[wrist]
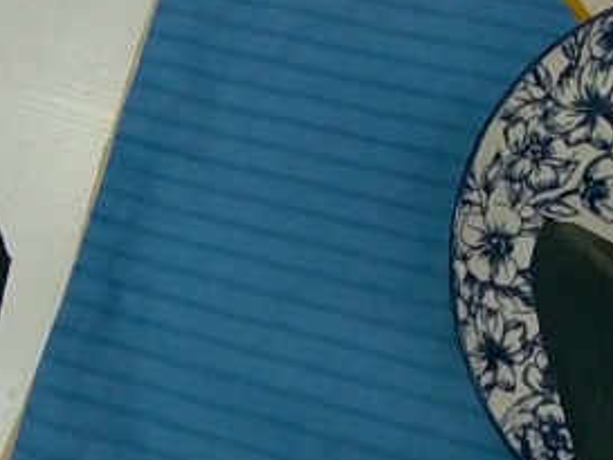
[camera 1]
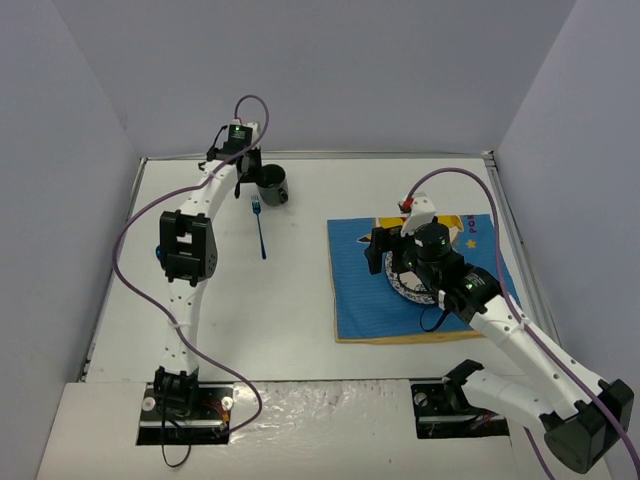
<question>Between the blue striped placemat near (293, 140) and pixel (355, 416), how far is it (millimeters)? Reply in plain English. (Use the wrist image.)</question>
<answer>~108 millimetres</answer>
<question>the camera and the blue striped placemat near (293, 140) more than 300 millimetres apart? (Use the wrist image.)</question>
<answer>yes</answer>
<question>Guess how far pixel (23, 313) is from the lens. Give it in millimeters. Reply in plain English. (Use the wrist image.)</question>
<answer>That's 364 millimetres.</answer>
